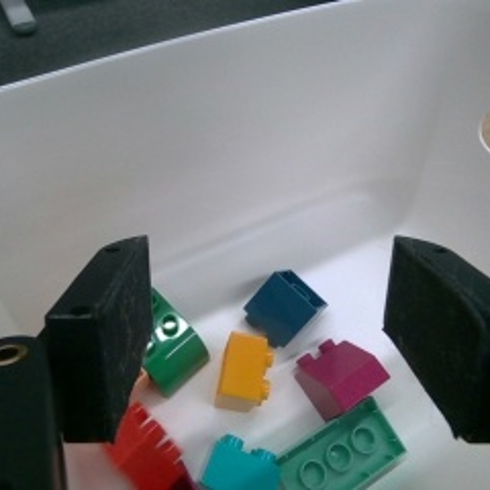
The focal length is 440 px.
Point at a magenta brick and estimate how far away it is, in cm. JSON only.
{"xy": [339, 376], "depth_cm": 21.8}
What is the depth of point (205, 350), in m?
0.23
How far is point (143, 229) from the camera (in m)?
0.24
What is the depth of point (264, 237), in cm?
28.6
